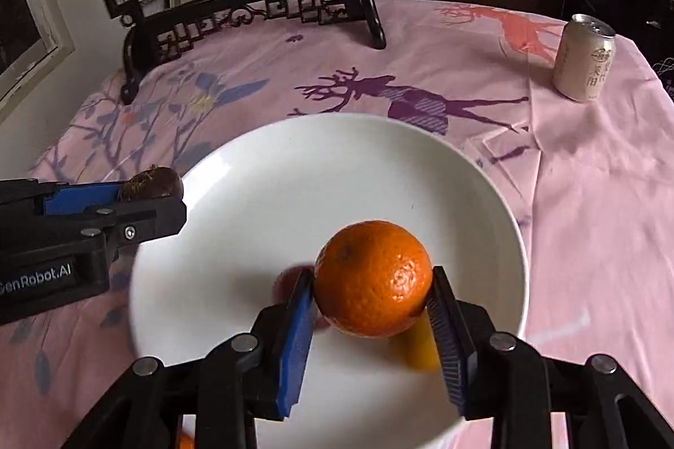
Query: How about the orange located at (374,278), does it exceed 3.4 in across?
Result: No
Query: How far does the camera sit from the drink can located at (586,58)? Answer in inches. No need to be exact. Number only.
Result: 12
Query: Please give distance of the orange located at (374,278) from the brown fruit located at (152,183). Answer in inches. No need to be exact. Number only.
Result: 5
Query: Camera distance of the orange located at (374,278)? Answer in inches. No need to be exact. Number only.
Result: 4
